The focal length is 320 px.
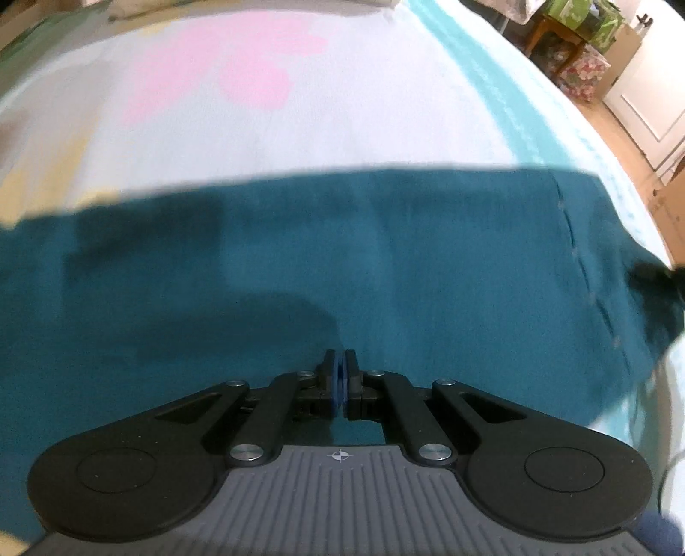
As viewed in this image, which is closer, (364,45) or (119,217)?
(119,217)

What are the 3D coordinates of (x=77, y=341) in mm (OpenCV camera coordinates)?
(-129, 28, 118)

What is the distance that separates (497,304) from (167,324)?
0.559ft

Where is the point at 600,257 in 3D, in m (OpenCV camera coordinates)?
(0.229, -0.025, 0.206)

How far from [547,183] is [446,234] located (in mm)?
134

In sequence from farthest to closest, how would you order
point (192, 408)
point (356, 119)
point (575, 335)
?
point (356, 119) → point (575, 335) → point (192, 408)

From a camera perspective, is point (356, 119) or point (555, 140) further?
point (555, 140)

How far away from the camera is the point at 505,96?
11.94 inches

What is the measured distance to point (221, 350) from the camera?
0.131 m

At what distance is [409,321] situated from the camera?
5.87 inches

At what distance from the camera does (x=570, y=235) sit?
204 millimetres

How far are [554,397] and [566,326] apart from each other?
0.165ft

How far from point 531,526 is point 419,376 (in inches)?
4.27

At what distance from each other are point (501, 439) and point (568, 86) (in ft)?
6.795

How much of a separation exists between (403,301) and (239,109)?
0.193 meters

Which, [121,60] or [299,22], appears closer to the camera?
[121,60]

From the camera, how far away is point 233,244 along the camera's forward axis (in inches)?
5.97

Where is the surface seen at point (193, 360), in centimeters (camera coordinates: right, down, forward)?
(-6.3, 3.3, 12.7)

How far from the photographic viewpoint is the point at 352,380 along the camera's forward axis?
104 millimetres

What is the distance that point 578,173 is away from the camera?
9.70 inches

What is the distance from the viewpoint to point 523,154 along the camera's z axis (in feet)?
0.817

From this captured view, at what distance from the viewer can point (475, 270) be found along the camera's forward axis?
0.545 feet

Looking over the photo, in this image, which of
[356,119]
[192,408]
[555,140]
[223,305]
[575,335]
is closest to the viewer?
[192,408]
